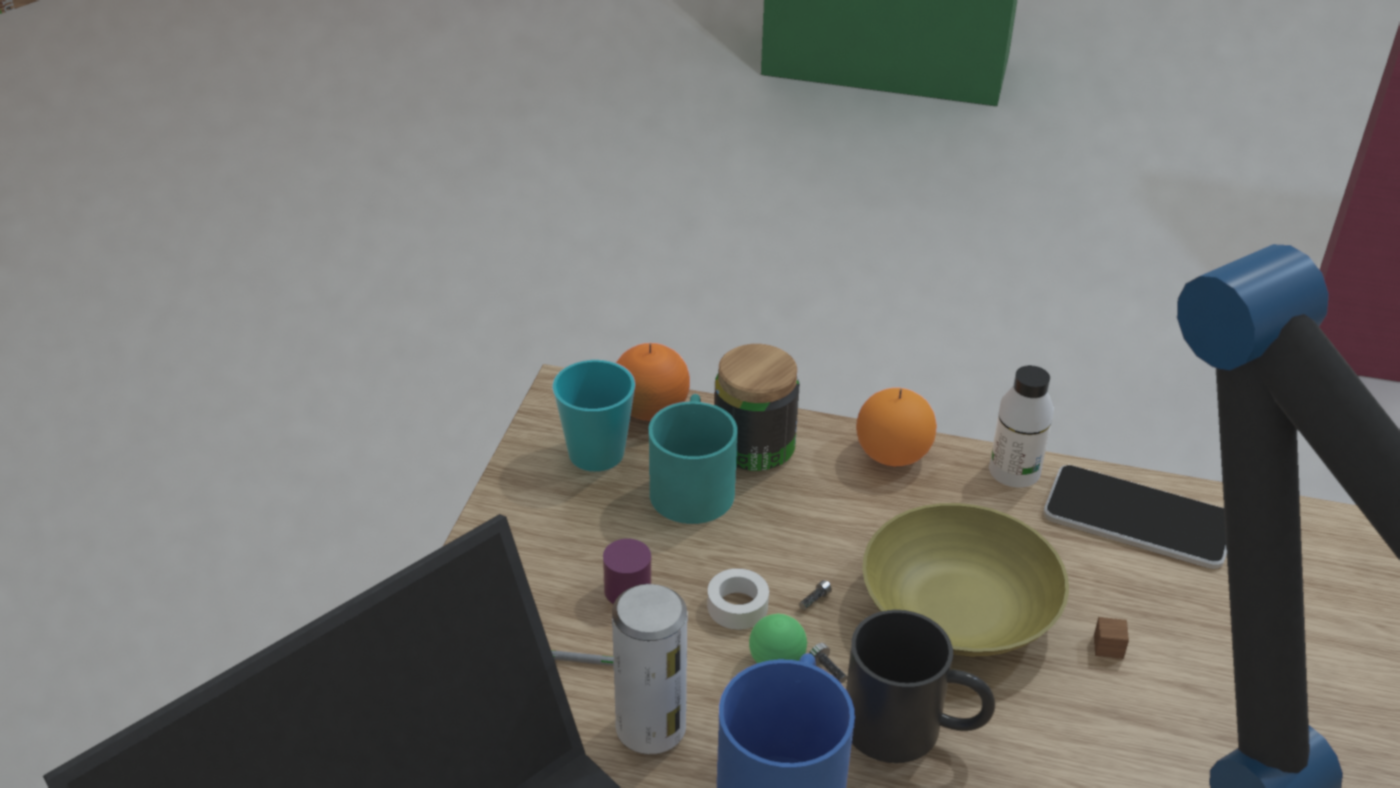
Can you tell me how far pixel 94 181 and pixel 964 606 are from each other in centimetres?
262.8

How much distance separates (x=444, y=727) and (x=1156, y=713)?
0.54 meters

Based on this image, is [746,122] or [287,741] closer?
[287,741]

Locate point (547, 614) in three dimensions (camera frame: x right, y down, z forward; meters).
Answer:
(-0.124, 0.180, 1.252)

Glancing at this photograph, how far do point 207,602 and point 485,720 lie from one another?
4.708ft

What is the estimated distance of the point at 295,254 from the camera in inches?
122.15

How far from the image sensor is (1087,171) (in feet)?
11.13

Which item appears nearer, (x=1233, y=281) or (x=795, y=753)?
(x=1233, y=281)

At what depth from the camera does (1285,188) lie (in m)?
3.35

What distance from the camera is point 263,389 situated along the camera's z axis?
2768 millimetres

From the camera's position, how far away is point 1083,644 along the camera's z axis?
1.23 metres

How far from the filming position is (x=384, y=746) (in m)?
1.02

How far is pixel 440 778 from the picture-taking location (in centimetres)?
105.4

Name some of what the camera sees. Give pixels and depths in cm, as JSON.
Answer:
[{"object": "phone", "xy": [1138, 516], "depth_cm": 133.8}, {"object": "ball", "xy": [777, 639], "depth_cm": 117.9}]

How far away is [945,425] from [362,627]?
184.0 cm

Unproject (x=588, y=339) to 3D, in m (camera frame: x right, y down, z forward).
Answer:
(-0.210, -0.103, 2.896)

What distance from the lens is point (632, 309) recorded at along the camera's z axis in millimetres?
2972

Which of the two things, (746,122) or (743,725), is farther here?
(746,122)
